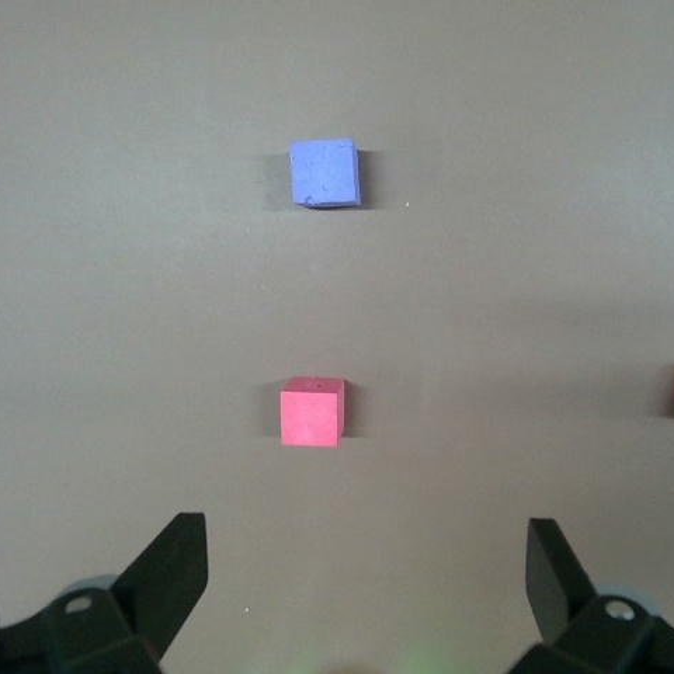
> A caption banner slides in from one edge of the photo. From which edge, top or bottom, must it come to cover the purple-blue block located at (323, 164) before the pinkish-red block located at (311, 400)?
A. bottom
B. top
B
> Should someone who says the purple-blue block located at (323, 164) appears left of the gripper in the wrist camera view be corrected?
A. no
B. yes
A
